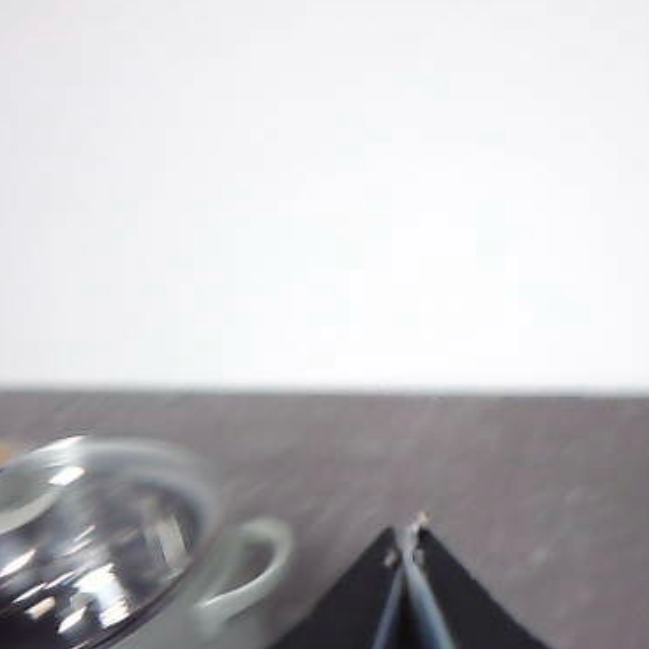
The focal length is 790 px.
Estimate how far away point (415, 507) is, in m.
0.68
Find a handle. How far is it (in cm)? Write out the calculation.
Pixel: (268, 533)
Opposite edges: (218, 630), (273, 519)
Size in pixels = sqrt((273 - 218)^2 + (630 - 519)^2) = 124 px
Real size ≈ 7.0 cm
Distance = focal length * real size / size in pixels = 790 * 7.0 / 124 = 44.6 cm
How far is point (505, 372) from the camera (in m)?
0.84
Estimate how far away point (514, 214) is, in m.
0.76
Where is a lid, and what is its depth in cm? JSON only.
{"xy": [6, 572], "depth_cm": 52.8}
